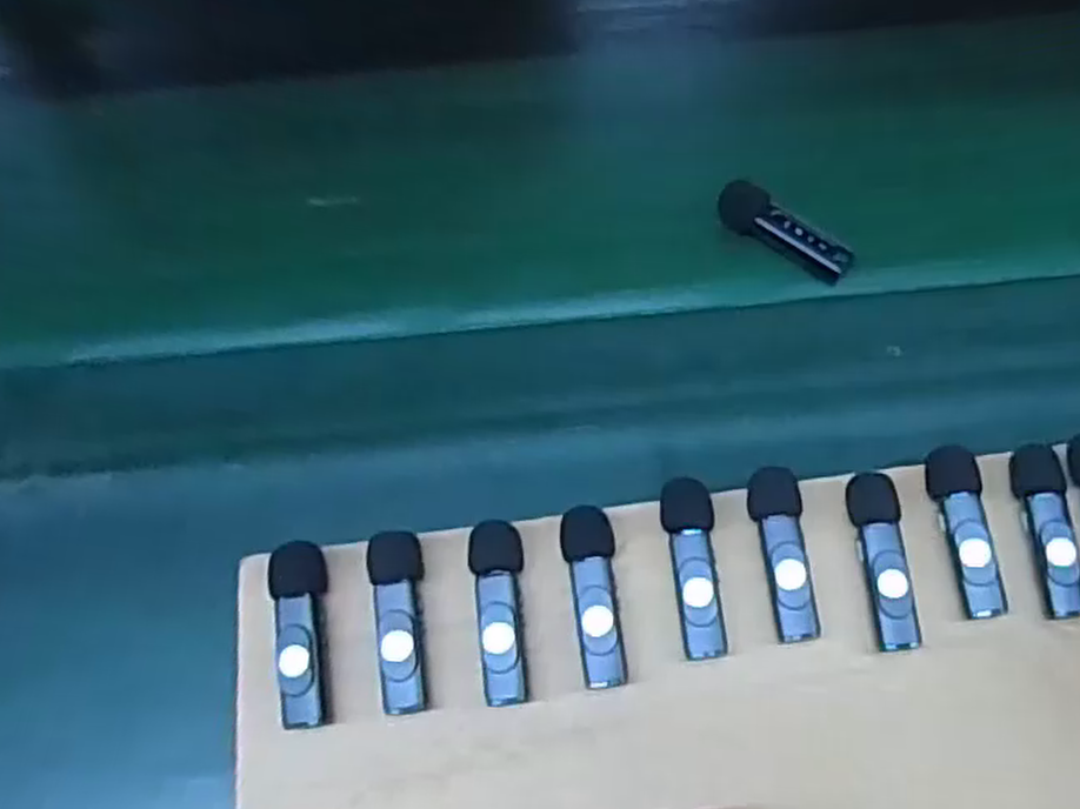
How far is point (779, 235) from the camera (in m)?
0.403
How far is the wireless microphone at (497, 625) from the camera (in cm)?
33.5
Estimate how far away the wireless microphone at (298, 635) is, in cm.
32.9
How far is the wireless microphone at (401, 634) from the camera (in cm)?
33.0
